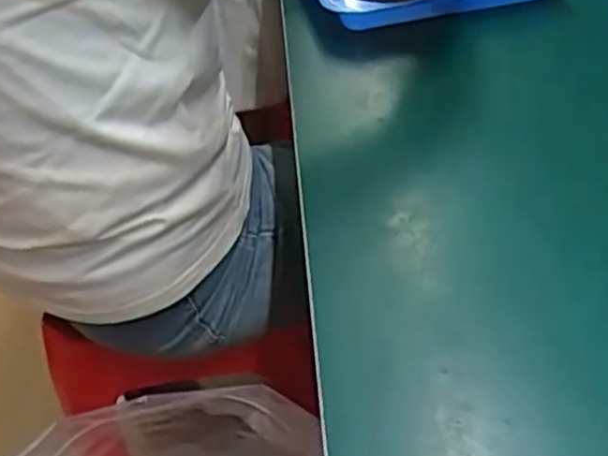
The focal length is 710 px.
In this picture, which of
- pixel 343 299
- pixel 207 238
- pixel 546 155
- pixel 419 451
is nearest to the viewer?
pixel 419 451

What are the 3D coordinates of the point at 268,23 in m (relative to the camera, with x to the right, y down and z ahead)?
(-0.052, -0.313, 1.097)

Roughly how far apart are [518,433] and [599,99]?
1.056 feet

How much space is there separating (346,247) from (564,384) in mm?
172

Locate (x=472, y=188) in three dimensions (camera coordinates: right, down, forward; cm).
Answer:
(12.5, -2.9, 51.5)

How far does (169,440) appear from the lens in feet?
2.359

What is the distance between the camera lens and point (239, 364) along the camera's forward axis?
807 millimetres

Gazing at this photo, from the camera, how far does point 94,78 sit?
0.526 meters

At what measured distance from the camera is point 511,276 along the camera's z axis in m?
0.444

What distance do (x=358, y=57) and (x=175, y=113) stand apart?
0.182m

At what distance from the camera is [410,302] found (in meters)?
0.437

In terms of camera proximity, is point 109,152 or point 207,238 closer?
point 109,152

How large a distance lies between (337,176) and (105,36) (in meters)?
0.192

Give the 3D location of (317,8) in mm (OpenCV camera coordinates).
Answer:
(14, -218, 704)

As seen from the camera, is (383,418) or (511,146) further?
(511,146)

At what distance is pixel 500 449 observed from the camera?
35.9 centimetres

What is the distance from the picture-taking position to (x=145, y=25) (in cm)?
53.3

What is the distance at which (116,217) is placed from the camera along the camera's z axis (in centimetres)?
58.3

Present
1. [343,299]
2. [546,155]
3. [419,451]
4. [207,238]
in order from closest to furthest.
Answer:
[419,451], [343,299], [546,155], [207,238]

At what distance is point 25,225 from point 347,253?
25.8 cm

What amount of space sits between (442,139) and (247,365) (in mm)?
371

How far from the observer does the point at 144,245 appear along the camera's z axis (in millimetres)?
620
